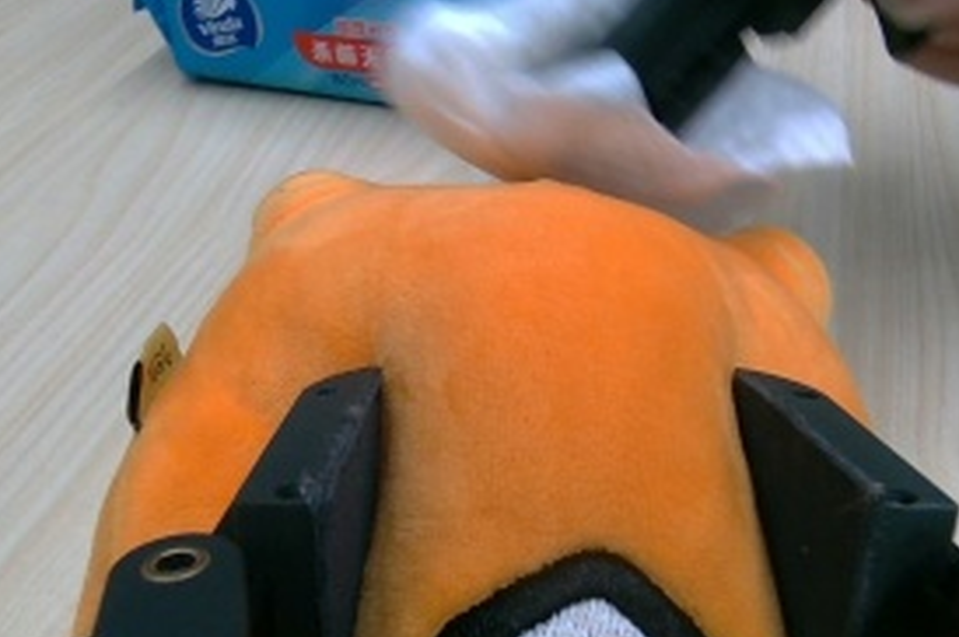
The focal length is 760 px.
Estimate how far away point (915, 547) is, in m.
0.069
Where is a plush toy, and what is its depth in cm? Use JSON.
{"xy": [554, 320], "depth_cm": 9.1}
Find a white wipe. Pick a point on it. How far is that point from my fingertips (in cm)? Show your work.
Where the fingertips would meet: at (554, 428), depth ≈ 11.4 cm
White wipe: at (502, 78), depth ≈ 12.2 cm
Ahead = object depth - fingertip depth = 12.2 - 11.4 = 0.8 cm
Right of the fingertips ≈ -0.8 cm
Down from the fingertips ≈ -5.6 cm
Total distance = sqrt(ahead^2 + right^2 + down^2) = sqrt(0.8^2 + (-0.8)^2 + (-5.6)^2) = 5.7 cm
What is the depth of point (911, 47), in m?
0.149
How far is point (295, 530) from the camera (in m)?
0.069
